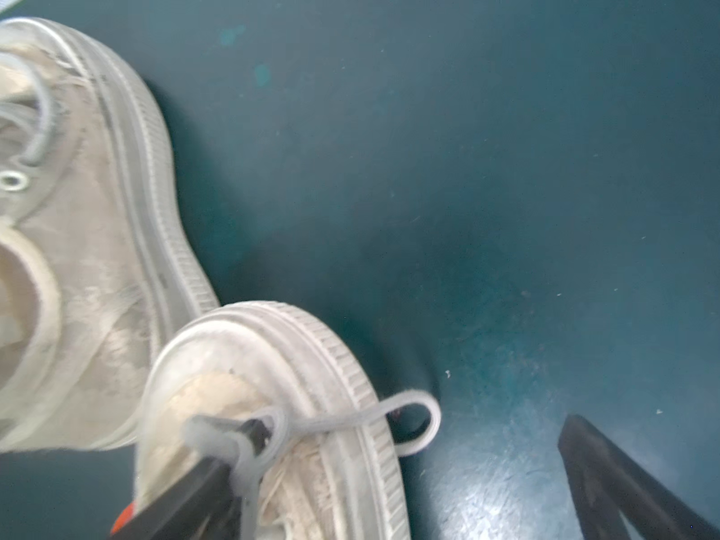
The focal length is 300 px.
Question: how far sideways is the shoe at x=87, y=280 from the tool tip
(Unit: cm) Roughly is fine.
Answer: Just about 14 cm left.

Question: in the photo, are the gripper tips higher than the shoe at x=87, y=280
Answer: No.

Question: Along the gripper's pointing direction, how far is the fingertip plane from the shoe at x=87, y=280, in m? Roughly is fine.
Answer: Approx. 0.05 m.

